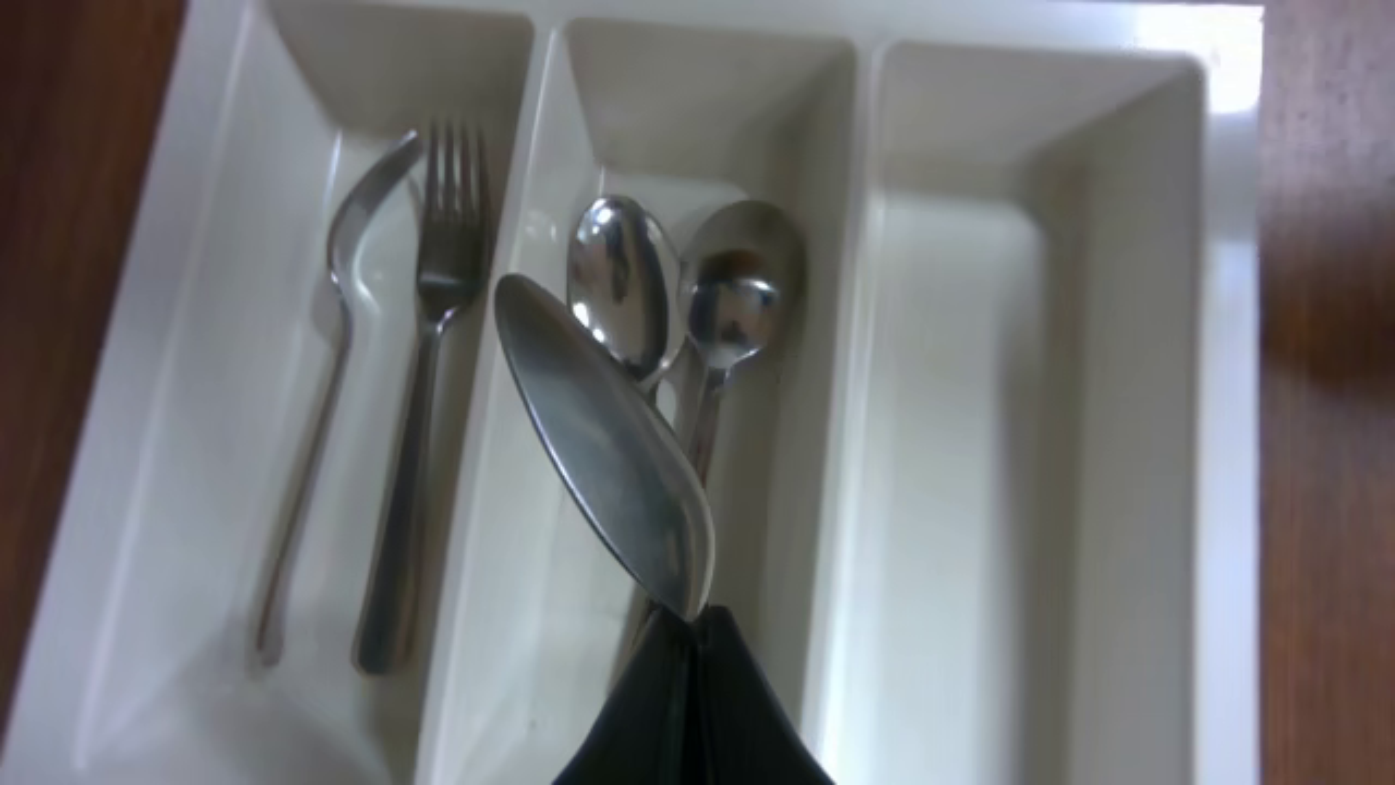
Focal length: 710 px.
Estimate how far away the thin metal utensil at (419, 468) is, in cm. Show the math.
Physical span ~ 19.5 cm
Edges: (389, 673), (469, 131)
Span in pixels = sqrt((469 - 389)**2 + (673 - 131)**2) = 548 px
Distance from the camera = focal length * physical span / span in pixels = 710 * 19.5 / 548 = 25.3 cm
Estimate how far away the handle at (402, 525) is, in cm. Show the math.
Physical span ~ 12.0 cm
Edges: (378, 674), (435, 328)
Span in pixels = sqrt((435 - 378)**2 + (674 - 328)**2) = 351 px
Distance from the camera = focal length * physical span / span in pixels = 710 * 12.0 / 351 = 24.3 cm
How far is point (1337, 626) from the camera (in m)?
0.23
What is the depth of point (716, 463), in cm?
24.4
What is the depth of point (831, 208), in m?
0.23
